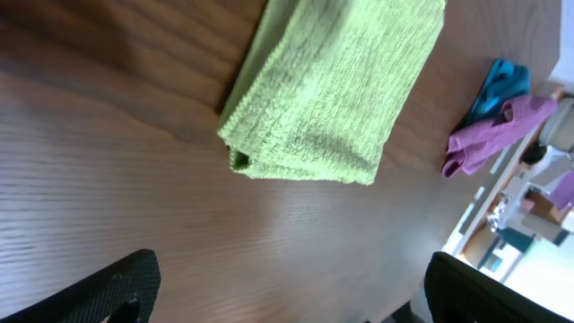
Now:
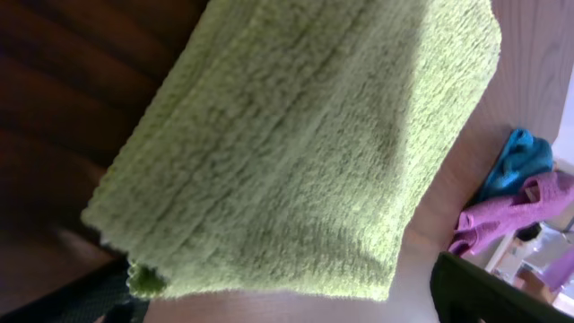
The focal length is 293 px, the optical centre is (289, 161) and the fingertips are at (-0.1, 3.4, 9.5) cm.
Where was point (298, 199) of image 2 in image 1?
[311, 121]
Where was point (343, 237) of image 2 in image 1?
[339, 143]
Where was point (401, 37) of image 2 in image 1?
[365, 20]
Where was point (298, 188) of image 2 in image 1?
[311, 115]
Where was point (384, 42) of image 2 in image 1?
[353, 27]
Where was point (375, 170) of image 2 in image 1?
[356, 103]
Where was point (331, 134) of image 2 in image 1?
[326, 84]
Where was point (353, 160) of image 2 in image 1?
[341, 97]
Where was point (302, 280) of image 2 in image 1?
[317, 162]
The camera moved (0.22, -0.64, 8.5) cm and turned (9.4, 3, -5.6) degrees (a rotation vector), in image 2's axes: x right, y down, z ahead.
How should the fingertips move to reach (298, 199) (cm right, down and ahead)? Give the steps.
Same point in image 1: (311, 121)
Lens distortion: small
Without the rotation = (311, 121) rotated by (-9.4, -3, 5.6) degrees = (297, 171)
Disparity in y = 171 - 199 = -28 px
Pixels from centre = 171 - 161 = 10 px
Depth = (focal length * move down - pixels from centre * move ahead) / disparity = (293 * (-0.64) - 10 * 8.5) / (-28) = (-187.52 - 85) / (-28) = -272.52 / (-28) = 9.7 cm
Right of the camera = (x - centre x) * depth / focal length = (298 - 289) * 9.7 / 293 = 0.3 cm
Down from the camera = (y - centre y) * depth / focal length = (199 - 161) * 9.7 / 293 = 1.3 cm
From the fingertips = (right, down, depth) - fingertips = (0.3, 1.3, 9.7) - (-0.1, 3.4, 9.5) = (0.4, -2.1, 0.2) cm
Is that point where the fingertips would close? no
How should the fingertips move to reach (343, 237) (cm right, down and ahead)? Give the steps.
Same point in image 1: (339, 143)
Lens distortion: small
Without the rotation = (339, 143) rotated by (-9.4, -3, 5.6) degrees = (323, 195)
Disparity in y = 195 - 237 = -42 px
Pixels from centre = 195 - 161 = 34 px
Depth = (focal length * move down - pixels from centre * move ahead) / disparity = (293 * (-0.64) - 34 * 8.5) / (-42) = (-187.52 - 289) / (-42) = -476.52 / (-42) = 11.3 cm
Right of the camera = (x - centre x) * depth / focal length = (343 - 289) * 11.3 / 293 = 2.1 cm
Down from the camera = (y - centre y) * depth / focal length = (237 - 161) * 11.3 / 293 = 2.9 cm
From the fingertips = (right, down, depth) - fingertips = (2.1, 2.9, 11.3) - (-0.1, 3.4, 9.5) = (2.2, -0.5, 1.8) cm
Is that point where the fingertips would close? no
